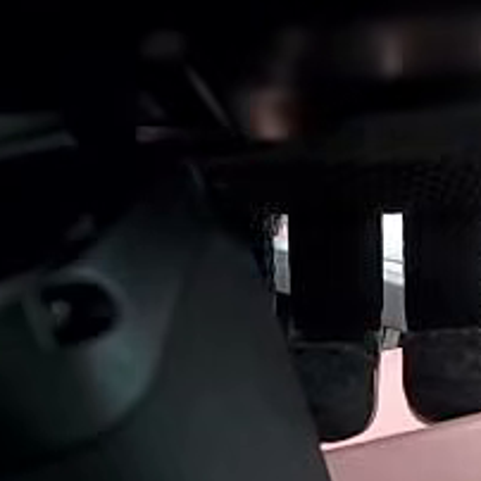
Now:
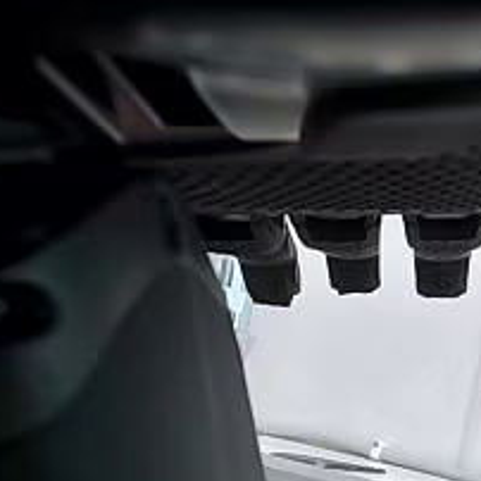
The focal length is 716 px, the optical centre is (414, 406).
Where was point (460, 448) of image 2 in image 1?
out of view
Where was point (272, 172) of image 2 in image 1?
on the gripper
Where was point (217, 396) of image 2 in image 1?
on the gripper
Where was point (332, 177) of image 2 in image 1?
on the gripper
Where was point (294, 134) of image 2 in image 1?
on the gripper
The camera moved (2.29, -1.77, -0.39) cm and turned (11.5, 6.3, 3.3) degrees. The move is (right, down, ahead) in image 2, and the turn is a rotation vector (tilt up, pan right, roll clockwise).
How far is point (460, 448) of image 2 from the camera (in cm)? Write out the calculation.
In image 1: out of view, so can't triangulate
Depth ≈ 40.1 cm
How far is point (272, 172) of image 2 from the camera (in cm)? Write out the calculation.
In image 1: it moves with the camera, so can't triangulate
Depth ≈ 6.2 cm
